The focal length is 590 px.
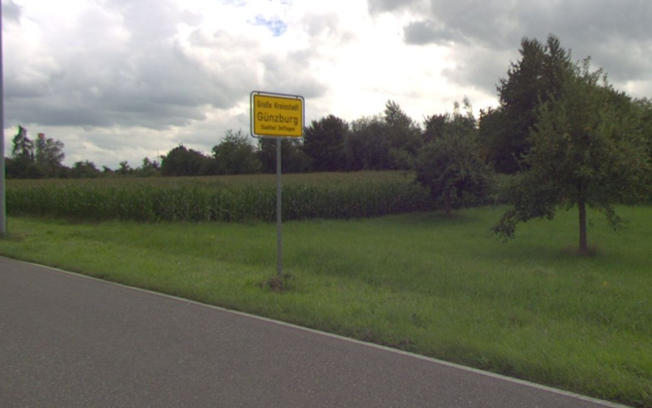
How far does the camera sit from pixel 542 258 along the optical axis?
15.3 m

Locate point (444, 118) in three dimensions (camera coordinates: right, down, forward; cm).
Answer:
(1545, -1068, 7418)

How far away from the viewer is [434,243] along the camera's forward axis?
20.8 metres

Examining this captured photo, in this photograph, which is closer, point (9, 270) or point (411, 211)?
point (9, 270)

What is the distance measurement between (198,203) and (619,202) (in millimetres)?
17791

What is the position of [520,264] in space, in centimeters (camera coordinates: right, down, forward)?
(463, 140, 1361)

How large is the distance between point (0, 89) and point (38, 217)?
16783 millimetres

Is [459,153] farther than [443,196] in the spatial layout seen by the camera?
No

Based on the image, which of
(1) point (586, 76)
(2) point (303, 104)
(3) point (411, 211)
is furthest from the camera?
(3) point (411, 211)

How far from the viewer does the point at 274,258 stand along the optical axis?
13.0 m

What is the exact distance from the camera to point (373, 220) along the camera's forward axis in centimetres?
3191

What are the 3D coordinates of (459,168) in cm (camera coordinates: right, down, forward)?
(681, -176, 2922)

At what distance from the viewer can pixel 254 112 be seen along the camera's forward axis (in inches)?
351

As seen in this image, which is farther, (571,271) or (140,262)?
(140,262)

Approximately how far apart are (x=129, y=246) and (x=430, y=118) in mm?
61968

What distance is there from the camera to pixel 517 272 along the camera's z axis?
11.5 meters

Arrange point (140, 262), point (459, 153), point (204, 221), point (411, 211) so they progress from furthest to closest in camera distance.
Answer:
1. point (411, 211)
2. point (459, 153)
3. point (204, 221)
4. point (140, 262)

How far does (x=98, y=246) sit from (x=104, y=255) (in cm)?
219

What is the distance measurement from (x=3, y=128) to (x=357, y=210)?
18847 mm

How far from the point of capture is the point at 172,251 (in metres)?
15.0

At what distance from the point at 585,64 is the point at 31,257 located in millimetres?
14131

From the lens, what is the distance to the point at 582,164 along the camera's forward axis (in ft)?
49.6

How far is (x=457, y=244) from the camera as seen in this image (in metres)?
18.6
